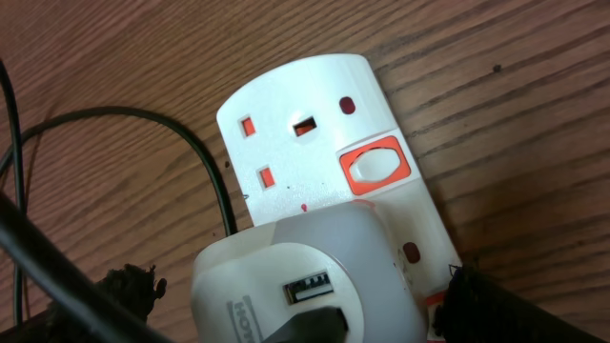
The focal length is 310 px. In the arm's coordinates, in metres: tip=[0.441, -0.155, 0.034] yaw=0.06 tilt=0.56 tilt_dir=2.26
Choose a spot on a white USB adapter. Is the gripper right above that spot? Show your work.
White USB adapter: at (315, 277)
Going straight down, the gripper lands at: (301, 283)
Offset right in the picture ~ 0.009 m
Offset up in the picture ~ 0.007 m
Picture right, in the arm's axes = (cos(yaw), sin(yaw)) = (cos(0.06), sin(0.06)) = (0.998, 0.060)
Picture up, in the arm's axes = (-sin(yaw), cos(yaw)) = (-0.060, 0.998)
Move = offset right * picture right + offset up * picture up = 0.009 * (0.998, 0.060) + 0.007 * (-0.060, 0.998) = (0.009, 0.008) m
Target = tip + move = (0.441, -0.155) + (0.009, 0.008) = (0.450, -0.147) m
Length of the move = sqrt(0.009**2 + 0.008**2) = 0.012 m
Lined up (within 0.02 m)? 0.012 < 0.02, so yes
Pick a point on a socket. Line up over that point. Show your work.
Socket: at (305, 143)
Going straight down, the gripper lands at: (301, 283)
Offset right in the picture ~ -0.006 m
Offset up in the picture ~ 0.044 m
Picture right, in the arm's axes = (cos(yaw), sin(yaw)) = (cos(0.06), sin(0.06)) = (0.998, 0.060)
Picture up, in the arm's axes = (-sin(yaw), cos(yaw)) = (-0.060, 0.998)
Move = offset right * picture right + offset up * picture up = -0.006 * (0.998, 0.060) + 0.044 * (-0.060, 0.998) = (-0.009, 0.044) m
Target = tip + move = (0.441, -0.155) + (-0.009, 0.044) = (0.432, -0.111) m
Length of the move = sqrt((-0.009)**2 + 0.044**2) = 0.045 m
Lined up before the move (within 0.02 m)? 0.045 >= 0.02, so no
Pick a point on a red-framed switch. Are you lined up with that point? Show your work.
Red-framed switch: at (374, 166)
Going straight down, the gripper lands at: (301, 283)
Offset right in the picture ~ 0.019 m
Offset up in the picture ~ 0.036 m
Picture right, in the arm's axes = (cos(yaw), sin(yaw)) = (cos(0.06), sin(0.06)) = (0.998, 0.060)
Picture up, in the arm's axes = (-sin(yaw), cos(yaw)) = (-0.060, 0.998)
Move = offset right * picture right + offset up * picture up = 0.019 * (0.998, 0.060) + 0.036 * (-0.060, 0.998) = (0.017, 0.037) m
Target = tip + move = (0.441, -0.155) + (0.017, 0.037) = (0.458, -0.118) m
Length of the move = sqrt(0.017**2 + 0.037**2) = 0.041 m
Lined up (within 0.02 m)? 0.041 >= 0.02, so no
